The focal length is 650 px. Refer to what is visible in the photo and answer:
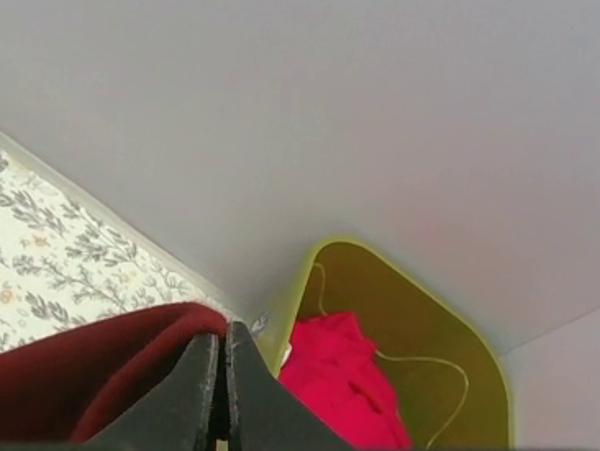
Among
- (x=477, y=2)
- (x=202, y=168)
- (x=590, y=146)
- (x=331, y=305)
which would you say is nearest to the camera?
(x=477, y=2)

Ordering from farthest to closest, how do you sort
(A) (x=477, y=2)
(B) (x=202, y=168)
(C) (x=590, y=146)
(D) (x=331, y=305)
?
(D) (x=331, y=305) > (B) (x=202, y=168) > (C) (x=590, y=146) > (A) (x=477, y=2)

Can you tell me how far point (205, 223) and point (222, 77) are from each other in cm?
17.7

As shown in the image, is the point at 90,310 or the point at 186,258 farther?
the point at 186,258

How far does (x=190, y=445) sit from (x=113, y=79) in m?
0.600

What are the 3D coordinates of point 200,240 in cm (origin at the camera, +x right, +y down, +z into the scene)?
(-11.4, 1.7, 73.0)

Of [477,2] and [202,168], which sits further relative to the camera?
[202,168]

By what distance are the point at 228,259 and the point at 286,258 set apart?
0.069 metres

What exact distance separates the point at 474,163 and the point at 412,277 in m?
0.146

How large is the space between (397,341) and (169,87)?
382 mm

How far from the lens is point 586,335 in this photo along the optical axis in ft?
2.212

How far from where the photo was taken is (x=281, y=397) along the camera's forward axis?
9.7 cm

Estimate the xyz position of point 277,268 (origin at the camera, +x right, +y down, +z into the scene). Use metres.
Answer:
(-0.027, 0.049, 0.733)

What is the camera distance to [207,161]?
664 millimetres

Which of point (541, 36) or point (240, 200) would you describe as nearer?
point (541, 36)

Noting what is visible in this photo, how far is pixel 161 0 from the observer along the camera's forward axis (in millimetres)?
570

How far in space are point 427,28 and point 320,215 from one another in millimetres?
217

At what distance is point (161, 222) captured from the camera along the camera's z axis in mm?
724

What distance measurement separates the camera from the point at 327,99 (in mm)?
599

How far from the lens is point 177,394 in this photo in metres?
0.096

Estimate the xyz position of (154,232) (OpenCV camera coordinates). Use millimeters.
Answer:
(-168, 8, 732)

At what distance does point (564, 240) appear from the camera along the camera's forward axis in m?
0.644

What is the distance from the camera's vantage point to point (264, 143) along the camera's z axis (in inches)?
25.17
